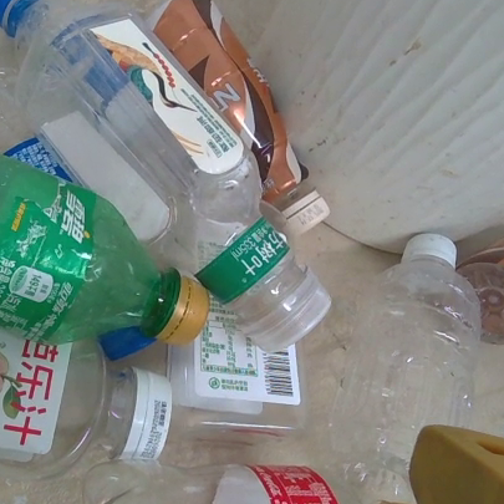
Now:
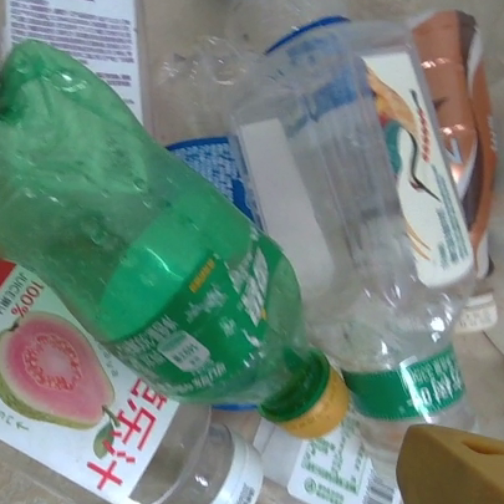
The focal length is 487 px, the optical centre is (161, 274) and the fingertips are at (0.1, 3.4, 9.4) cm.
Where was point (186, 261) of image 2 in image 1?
[3, 212]
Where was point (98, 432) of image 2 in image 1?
[4, 397]
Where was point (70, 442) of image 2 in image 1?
out of view
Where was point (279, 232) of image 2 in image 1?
[106, 191]
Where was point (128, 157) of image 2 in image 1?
out of view
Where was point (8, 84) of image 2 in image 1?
out of view
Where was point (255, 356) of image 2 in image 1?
[93, 269]
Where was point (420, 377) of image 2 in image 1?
[245, 249]
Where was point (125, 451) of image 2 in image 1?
[34, 405]
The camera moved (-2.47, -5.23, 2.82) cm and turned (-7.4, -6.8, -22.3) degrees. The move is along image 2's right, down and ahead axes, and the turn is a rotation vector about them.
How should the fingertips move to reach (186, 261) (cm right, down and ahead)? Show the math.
Same point in image 1: (3, 212)
Lens distortion: small
With the camera's turn undone = (3, 212) rotated by (7.4, 6.8, 22.3) degrees = (107, 106)
Parallax in y = 106 − 261 = -155 px
Pixels from centre = 106 − 274 = -168 px
Depth = (focal length × move down − pixels from centre × move ahead) / parallax = (487 × (-5.23) − (-168) × 2.82) / (-155) = (-2547.01 − (-473.76)) / (-155) = -2073.25 / (-155) = 13.4 cm
Right of the camera = (x − centre x) × depth / focal length = (186 − 161) × 13.4 / 487 = 0.7 cm
Down from the camera = (y − centre y) × depth / focal length = (261 − 274) × 13.4 / 487 = -0.4 cm
Offset = (right, down, depth) − fingertips = (0.7, -0.4, 13.4) − (0.1, 3.4, 9.4) = (0.6, -3.8, 4.0) cm
Between the fingers? no
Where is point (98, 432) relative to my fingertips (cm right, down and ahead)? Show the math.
Same point in image 1: (4, 397)
Lens distortion: small
With the camera's turn undone = (4, 397) rotated by (7.4, 6.8, 22.3) degrees = (45, 276)
Parallax in y = 276 − 432 = -156 px
Pixels from centre = 276 − 274 = 2 px
Depth = (focal length × move down − pixels from centre × move ahead) / parallax = (487 × (-5.23) − 2 × 2.82) / (-156) = (-2547.01 − 5.64) / (-156) = -2552.65 / (-156) = 16.4 cm
Right of the camera = (x − centre x) × depth / focal length = (98 − 161) × 16.4 / 487 = -2.1 cm
Down from the camera = (y − centre y) × depth / focal length = (432 − 274) × 16.4 / 487 = 5.3 cm
Offset = (right, down, depth) − fingertips = (-2.1, 5.3, 16.4) − (0.1, 3.4, 9.4) = (-2.2, 1.9, 7.0) cm
Between the fingers? no
